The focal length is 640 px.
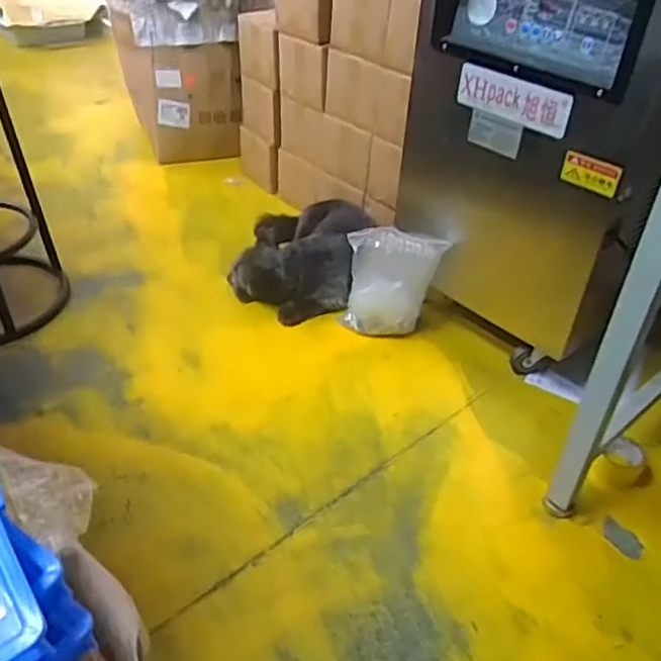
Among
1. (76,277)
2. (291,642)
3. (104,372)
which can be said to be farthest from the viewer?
(76,277)

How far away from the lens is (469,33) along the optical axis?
1122mm

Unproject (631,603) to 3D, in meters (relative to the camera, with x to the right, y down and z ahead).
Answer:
(0.464, 0.422, 0.983)

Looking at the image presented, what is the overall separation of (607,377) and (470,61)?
608mm

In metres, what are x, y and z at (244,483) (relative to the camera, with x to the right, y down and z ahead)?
(-0.148, 0.262, 1.090)

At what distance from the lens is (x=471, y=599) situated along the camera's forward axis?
94.4 centimetres

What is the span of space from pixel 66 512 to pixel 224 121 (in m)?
1.575

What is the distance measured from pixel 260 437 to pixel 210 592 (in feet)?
1.010

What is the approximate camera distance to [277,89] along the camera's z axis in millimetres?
1733

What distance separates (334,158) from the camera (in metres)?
1.683

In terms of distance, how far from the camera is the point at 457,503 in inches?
42.29

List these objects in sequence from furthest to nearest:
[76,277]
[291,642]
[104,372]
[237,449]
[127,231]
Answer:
[127,231], [76,277], [104,372], [237,449], [291,642]

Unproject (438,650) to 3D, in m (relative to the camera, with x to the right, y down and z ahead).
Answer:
(0.149, 0.442, 0.880)

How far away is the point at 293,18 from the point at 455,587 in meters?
1.352

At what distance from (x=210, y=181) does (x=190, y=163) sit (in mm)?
148

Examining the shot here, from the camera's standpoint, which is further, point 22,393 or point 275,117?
point 275,117

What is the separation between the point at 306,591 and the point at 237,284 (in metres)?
0.781

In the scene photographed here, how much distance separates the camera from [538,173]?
113.1cm

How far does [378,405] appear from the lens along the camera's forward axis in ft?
4.036

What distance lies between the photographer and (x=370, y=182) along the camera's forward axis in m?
1.601

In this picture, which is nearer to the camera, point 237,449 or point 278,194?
point 237,449

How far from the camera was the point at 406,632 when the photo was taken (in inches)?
35.15
